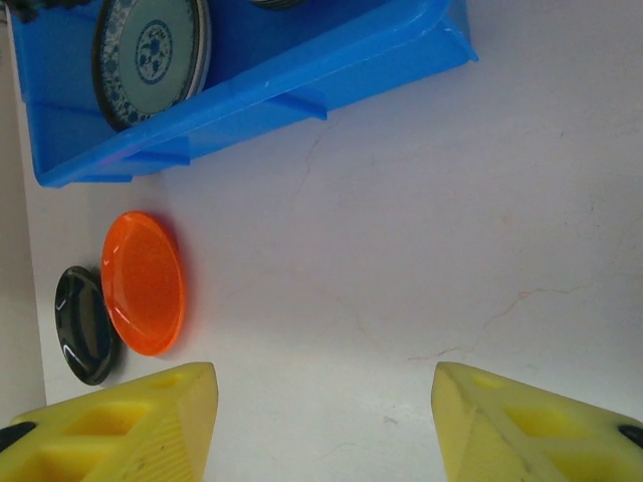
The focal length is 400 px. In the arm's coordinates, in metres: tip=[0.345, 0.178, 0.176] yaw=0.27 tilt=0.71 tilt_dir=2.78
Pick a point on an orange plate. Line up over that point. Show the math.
Orange plate: at (144, 284)
Where the gripper would land: (483, 284)
Offset right in the picture ~ -0.339 m
Offset up in the picture ~ -0.038 m
Picture right, in the arm's axes = (cos(yaw), sin(yaw)) = (cos(0.27), sin(0.27)) = (0.964, 0.267)
Picture up, in the arm's axes = (-sin(yaw), cos(yaw)) = (-0.267, 0.964)
Move = offset right * picture right + offset up * picture up = -0.339 * (0.964, 0.267) + (-0.038) * (-0.267, 0.964) = (-0.317, -0.127) m
New position = tip + move = (0.345, 0.178) + (-0.317, -0.127) = (0.028, 0.051) m
Distance to move = sqrt((-0.317)**2 + (-0.127)**2) = 0.341 m
Lined up already (within 0.02 m)? 0.341 >= 0.02, so no
